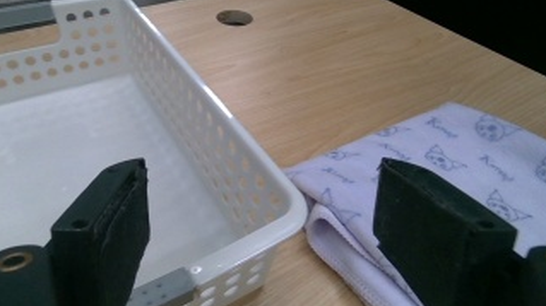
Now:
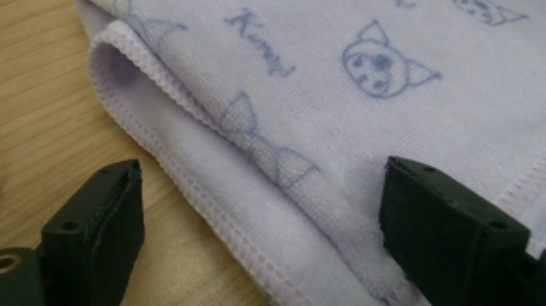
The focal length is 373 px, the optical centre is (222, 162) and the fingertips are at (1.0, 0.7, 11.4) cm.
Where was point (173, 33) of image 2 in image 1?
[355, 217]
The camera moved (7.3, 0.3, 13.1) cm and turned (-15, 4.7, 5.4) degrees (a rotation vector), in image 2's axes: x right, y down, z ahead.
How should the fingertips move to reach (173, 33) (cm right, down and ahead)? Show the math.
In image 1: (355, 217)
Lens distortion: small
With the camera's turn undone = (355, 217) rotated by (15, -4.7, -5.4) degrees = (321, 108)
Disparity in x = 321 − 173 = 148 px
Pixels from centre = 321 − 222 = 99 px
Depth = (focal length × move right − pixels from centre × move ahead) ÷ disparity = (373 × 7.3 − 99 × 13.1) ÷ 148 = (2722.9 − 1296.9) ÷ 148 = 1426 ÷ 148 = 9.6 cm
Right of the camera = (x − centre x) × depth ÷ focal length = (173 − 222) × 9.6 ÷ 373 = -1.3 cm
Down from the camera = (y − centre y) × depth ÷ focal length = (33 − 162) × 9.6 ÷ 373 = -3.3 cm
Offset = (right, down, depth) − fingertips = (-1.3, -3.3, 9.6) − (1.0, 0.7, 11.4) = (-2.3, -4.0, -1.8) cm
Between the fingers? no
